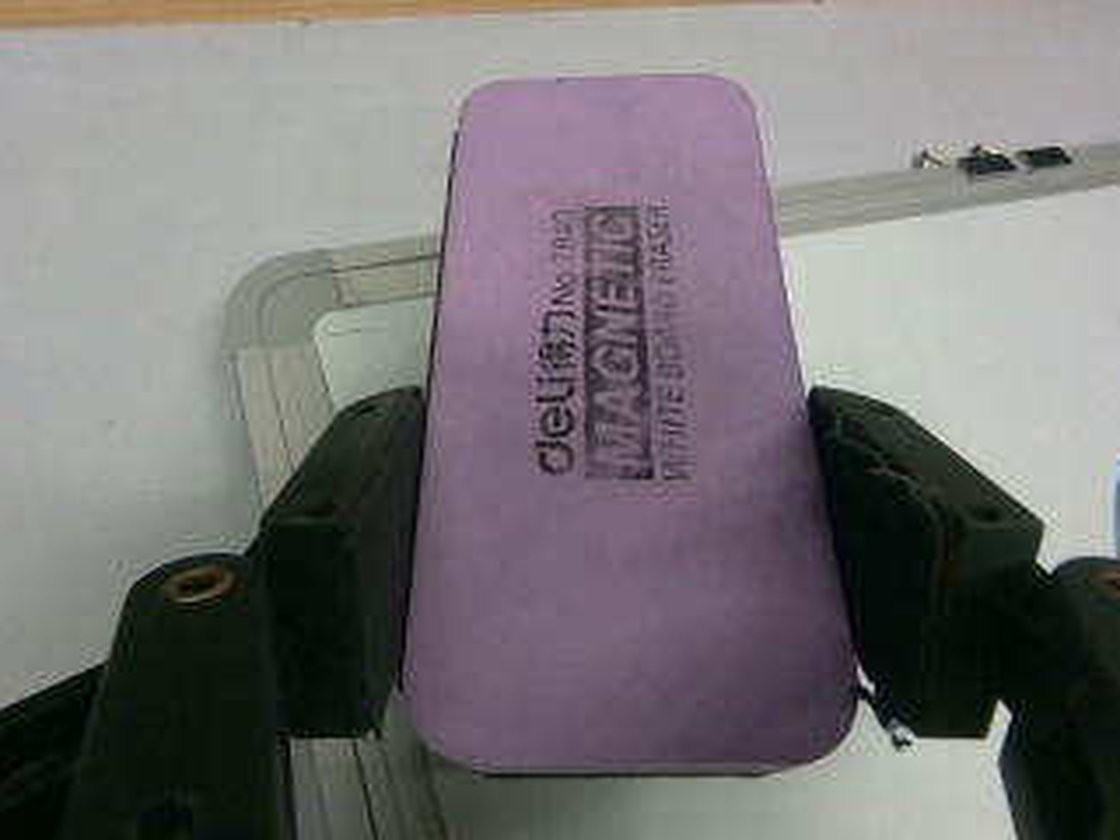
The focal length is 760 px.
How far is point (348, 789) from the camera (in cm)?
11.9
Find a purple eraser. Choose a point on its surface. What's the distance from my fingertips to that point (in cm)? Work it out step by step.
Where the fingertips would meet: pixel (607, 471), depth ≈ 11.4 cm
Purple eraser: pixel (631, 638), depth ≈ 8.1 cm
Ahead = object depth - fingertip depth = 8.1 - 11.4 = -3.3 cm
Right of the fingertips ≈ 0.0 cm
Down from the fingertips ≈ 1.6 cm
Distance = √(ahead² + right² + down²) = √((-3.3)² + 0.0² + 1.6²) = 3.7 cm
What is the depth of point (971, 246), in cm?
21.7
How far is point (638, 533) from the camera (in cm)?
8.6
